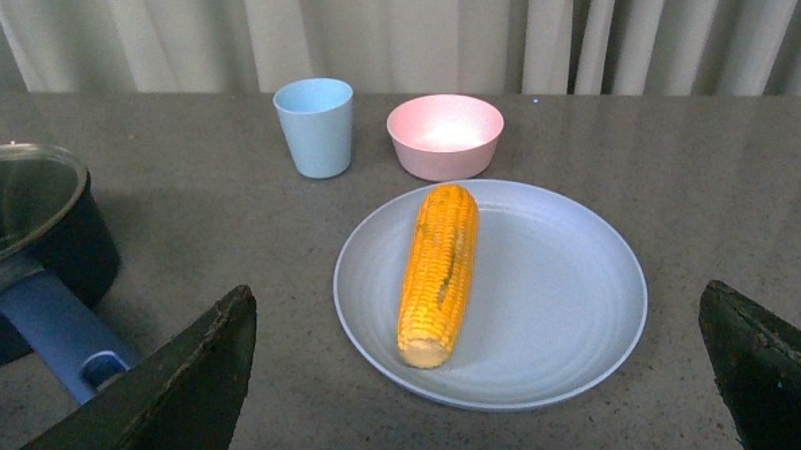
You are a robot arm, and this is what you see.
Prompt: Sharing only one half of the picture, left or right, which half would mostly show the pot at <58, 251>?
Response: Left

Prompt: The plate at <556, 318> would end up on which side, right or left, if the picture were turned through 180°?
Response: Left

